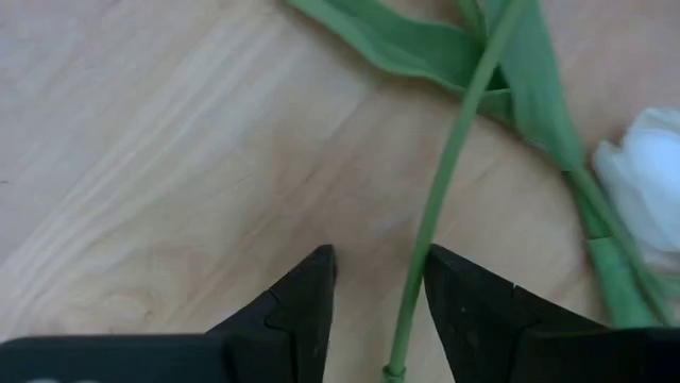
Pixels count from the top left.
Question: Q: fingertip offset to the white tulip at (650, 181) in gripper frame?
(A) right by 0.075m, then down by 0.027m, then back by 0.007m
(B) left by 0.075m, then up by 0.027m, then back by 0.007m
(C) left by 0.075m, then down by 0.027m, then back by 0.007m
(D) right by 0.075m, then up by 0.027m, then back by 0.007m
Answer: D

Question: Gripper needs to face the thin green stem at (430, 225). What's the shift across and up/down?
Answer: Right by 0.016m, then up by 0.013m.

